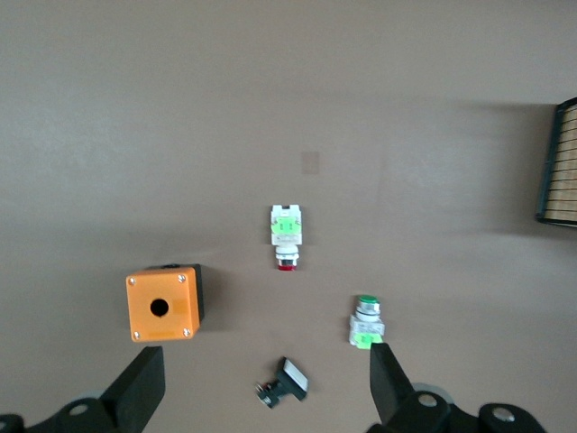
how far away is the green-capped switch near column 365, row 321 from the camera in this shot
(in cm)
44.4
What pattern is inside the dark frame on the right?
Parallel dark lines on tan
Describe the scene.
A few small parts lie spread out on a plain greyish-beige surface, including an orange box with a round hole, two white and green push-button style parts, and a small dark part. Two black gripper fingers reach in from the bottom corners. Part of a dark-framed container or panel with a slatted inside shows at the right edge.
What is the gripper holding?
Nothing
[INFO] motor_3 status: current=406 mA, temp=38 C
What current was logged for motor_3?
406 mA
